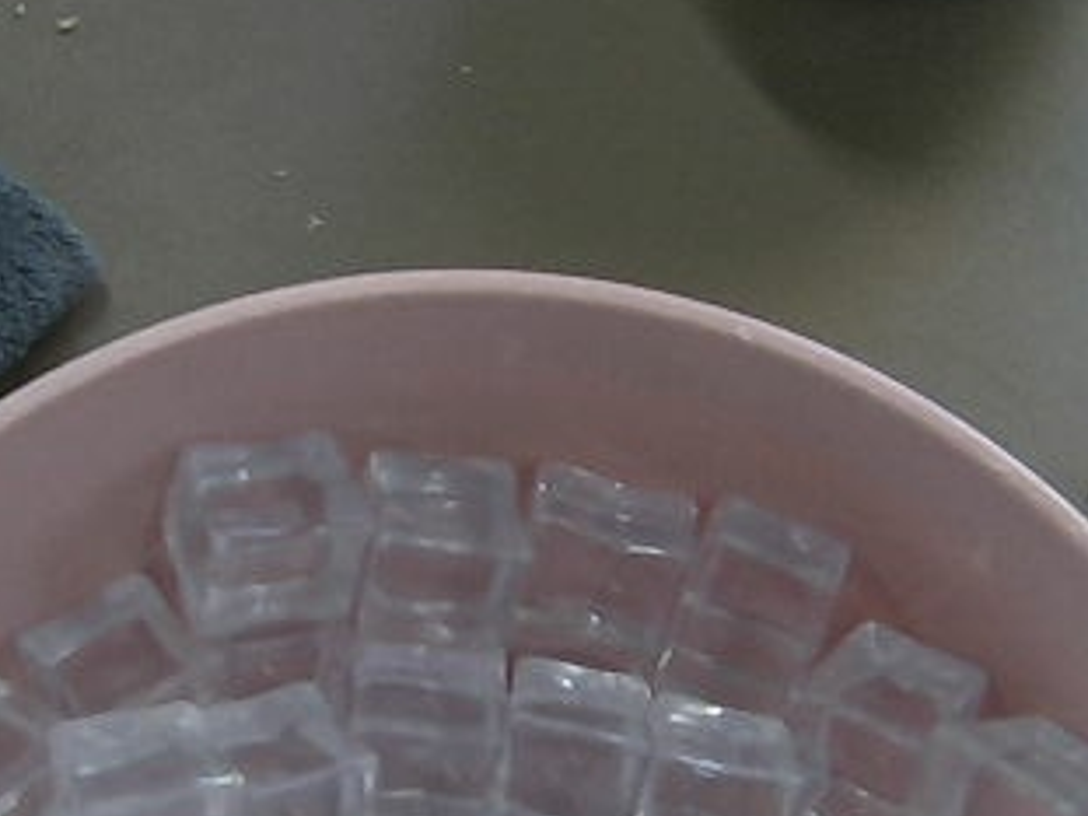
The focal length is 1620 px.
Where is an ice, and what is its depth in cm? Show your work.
Position in the image: (267, 520)
Endpoints: (164, 546), (369, 522)
Span in the image = √((369 - 164)² + (546 - 522)²) = 206 px
Physical span ≈ 3.0 cm
Depth = focal length · physical span / span in the image = 1620 · 3.0 / 206 = 23.6 cm
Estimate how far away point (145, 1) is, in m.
0.333
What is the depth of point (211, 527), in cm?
22.9
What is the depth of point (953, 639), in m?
0.225
